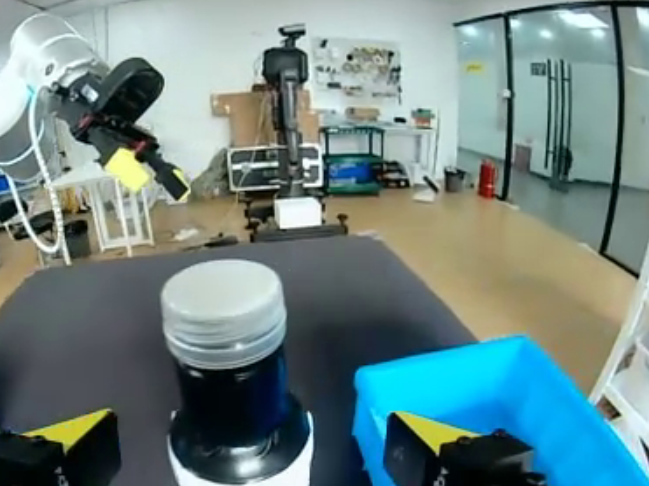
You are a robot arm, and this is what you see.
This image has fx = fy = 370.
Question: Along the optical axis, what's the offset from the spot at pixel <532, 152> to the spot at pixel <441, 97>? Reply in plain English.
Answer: The range offset of the spot at pixel <441, 97> beyond the spot at pixel <532, 152> is 100 centimetres.

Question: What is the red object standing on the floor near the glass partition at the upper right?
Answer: A fire extinguisher

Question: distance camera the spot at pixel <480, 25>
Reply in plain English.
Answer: The spot at pixel <480, 25> appears at a camera distance of 388 centimetres.

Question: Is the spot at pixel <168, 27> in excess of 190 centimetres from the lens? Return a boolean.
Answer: true

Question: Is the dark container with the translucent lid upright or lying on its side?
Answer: The container is standing upright.

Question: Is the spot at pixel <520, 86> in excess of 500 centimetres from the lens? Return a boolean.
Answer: false

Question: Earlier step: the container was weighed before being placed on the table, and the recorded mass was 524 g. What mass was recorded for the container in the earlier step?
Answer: The recorded mass was 524 g.

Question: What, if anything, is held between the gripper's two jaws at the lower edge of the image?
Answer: The jaws are open on either side of the dark bottle, and it is not clear that they are touching it.

